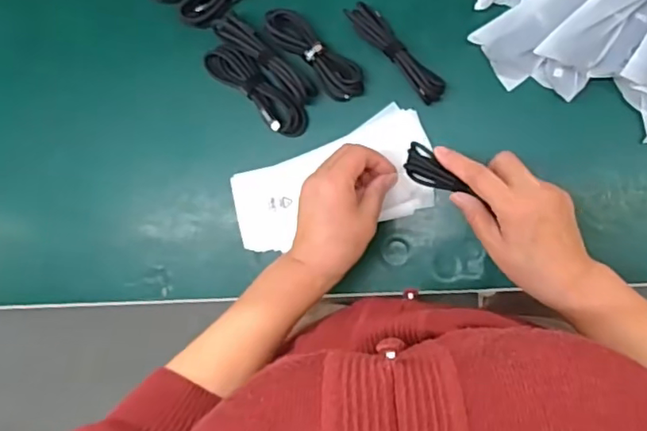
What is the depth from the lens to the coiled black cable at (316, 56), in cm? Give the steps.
Edge pixels: (272, 10), (359, 96)
Actual size parallel to the image plane ≈ 11.3 cm
Size in the image = √((359 - 272)² + (96 - 10)²) = 122 px
Focal length ≈ 580 px
Distance = focal length · actual size / size in the image = 580 · 11.3 / 122 = 53.7 cm
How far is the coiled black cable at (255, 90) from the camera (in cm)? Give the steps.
Edge pixels: (210, 50), (304, 132)
Actual size parallel to the image plane ≈ 11.7 cm
Size in the image = √((304 - 210)² + (132 - 50)²) = 125 px
Distance = focal length · actual size / size in the image = 580 · 11.7 / 125 = 54.3 cm
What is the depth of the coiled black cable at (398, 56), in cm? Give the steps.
Edge pixels: (353, 7), (440, 100)
Actual size parallel to the image plane ≈ 11.6 cm
Size in the image = √((440 - 353)² + (100 - 7)²) = 127 px
Distance = focal length · actual size / size in the image = 580 · 11.6 / 127 = 53.0 cm
